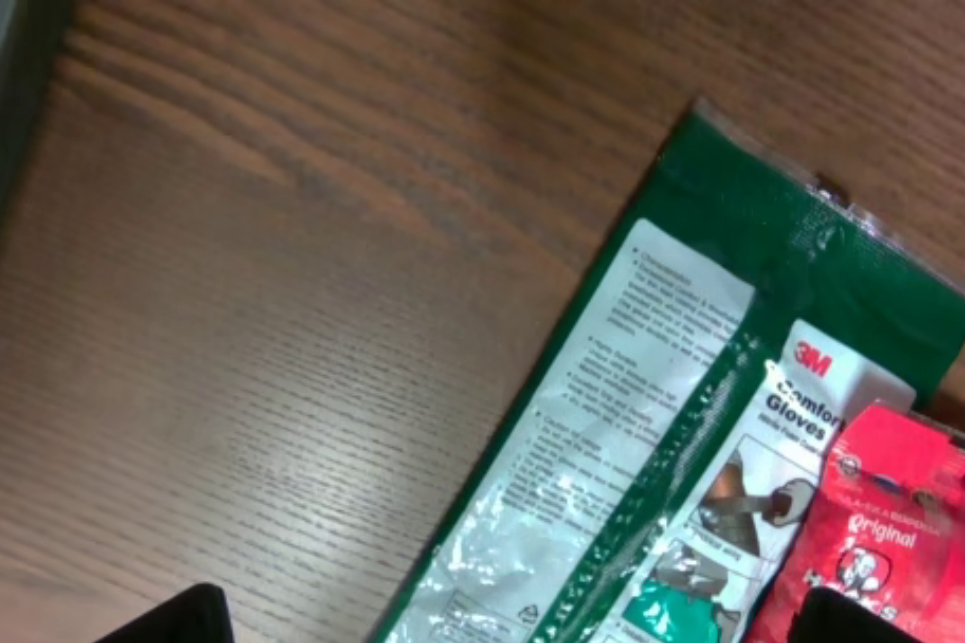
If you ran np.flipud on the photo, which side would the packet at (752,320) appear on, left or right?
right
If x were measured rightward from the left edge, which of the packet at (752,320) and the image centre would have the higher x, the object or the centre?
the object
